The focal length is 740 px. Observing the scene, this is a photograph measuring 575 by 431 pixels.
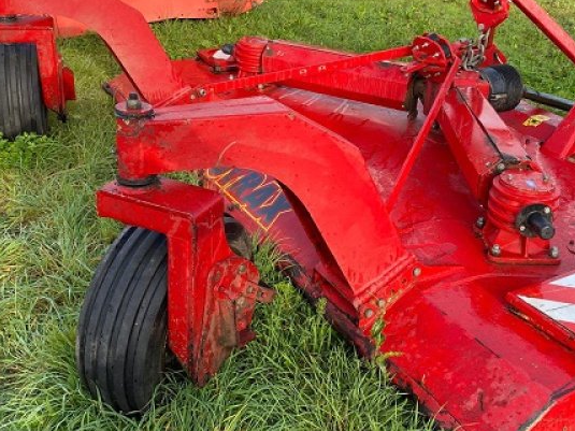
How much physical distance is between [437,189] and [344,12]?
3.92 metres

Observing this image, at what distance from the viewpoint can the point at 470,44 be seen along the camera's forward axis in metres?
3.20

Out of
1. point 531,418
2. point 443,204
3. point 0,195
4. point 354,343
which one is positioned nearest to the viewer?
point 531,418

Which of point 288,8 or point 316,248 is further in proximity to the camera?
point 288,8

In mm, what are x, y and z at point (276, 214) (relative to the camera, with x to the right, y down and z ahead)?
(-41, -5, 2880)

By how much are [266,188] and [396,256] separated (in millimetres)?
876

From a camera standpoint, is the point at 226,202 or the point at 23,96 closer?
the point at 226,202

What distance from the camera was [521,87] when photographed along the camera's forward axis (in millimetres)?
3501

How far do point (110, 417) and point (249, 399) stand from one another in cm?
40

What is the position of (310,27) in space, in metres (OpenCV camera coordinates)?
(0.19, -1.54, 6.00)

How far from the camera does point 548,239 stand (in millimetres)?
2339

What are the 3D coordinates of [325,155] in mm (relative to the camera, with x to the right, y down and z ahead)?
(103, -164, 2007)

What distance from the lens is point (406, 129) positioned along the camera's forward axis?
11.0 feet

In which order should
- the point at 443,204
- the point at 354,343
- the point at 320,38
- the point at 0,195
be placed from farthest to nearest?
1. the point at 320,38
2. the point at 0,195
3. the point at 443,204
4. the point at 354,343

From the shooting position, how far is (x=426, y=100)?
3231 mm

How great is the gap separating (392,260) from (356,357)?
1.09ft

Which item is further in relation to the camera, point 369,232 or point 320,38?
point 320,38

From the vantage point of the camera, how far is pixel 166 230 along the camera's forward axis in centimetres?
197

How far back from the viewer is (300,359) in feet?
7.86

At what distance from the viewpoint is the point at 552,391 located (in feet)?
6.56

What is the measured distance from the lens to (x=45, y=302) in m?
2.76

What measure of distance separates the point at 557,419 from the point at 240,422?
0.90 meters

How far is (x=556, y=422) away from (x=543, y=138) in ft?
5.65
